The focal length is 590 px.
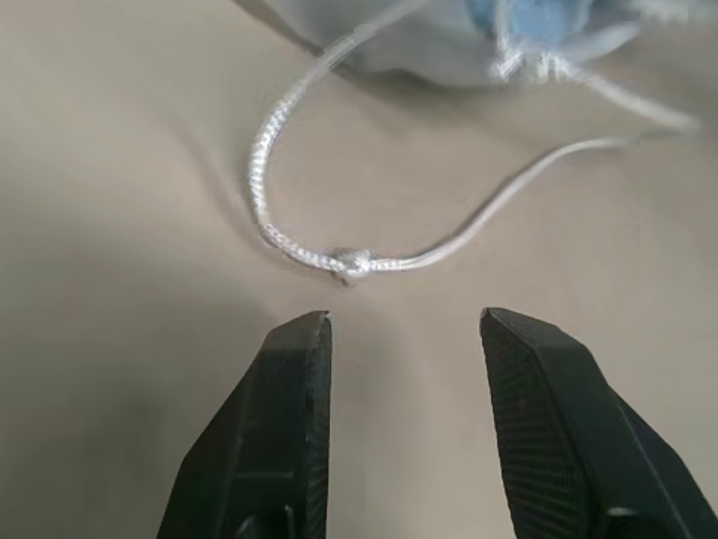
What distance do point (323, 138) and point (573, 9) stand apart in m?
0.082

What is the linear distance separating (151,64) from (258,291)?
0.073 metres

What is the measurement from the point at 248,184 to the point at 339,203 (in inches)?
0.93

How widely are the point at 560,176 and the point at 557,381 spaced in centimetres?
12.8

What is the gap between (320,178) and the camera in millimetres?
157

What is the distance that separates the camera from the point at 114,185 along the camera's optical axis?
139mm

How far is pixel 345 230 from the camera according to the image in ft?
0.496

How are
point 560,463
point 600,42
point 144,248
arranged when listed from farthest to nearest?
point 600,42
point 144,248
point 560,463

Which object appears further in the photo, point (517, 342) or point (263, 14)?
point (263, 14)

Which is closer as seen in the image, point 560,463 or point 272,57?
point 560,463

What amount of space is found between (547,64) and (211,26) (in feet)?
0.326

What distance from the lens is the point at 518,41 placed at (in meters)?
0.162

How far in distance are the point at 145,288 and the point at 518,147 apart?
12.0 cm

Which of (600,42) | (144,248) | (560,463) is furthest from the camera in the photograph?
(600,42)

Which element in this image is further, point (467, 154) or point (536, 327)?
point (467, 154)

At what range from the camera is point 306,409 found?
7.0cm

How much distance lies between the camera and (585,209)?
181 mm

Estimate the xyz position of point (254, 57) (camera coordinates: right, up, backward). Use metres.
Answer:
(-0.030, 0.061, -0.172)

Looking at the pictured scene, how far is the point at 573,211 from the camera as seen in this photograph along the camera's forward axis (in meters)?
0.180

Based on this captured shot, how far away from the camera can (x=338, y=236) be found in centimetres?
15.0

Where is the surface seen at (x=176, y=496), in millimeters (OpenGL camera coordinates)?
(-20, -26, -65)

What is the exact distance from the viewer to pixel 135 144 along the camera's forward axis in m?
0.147

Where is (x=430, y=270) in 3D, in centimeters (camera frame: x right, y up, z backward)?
(1.8, -0.1, -15.3)
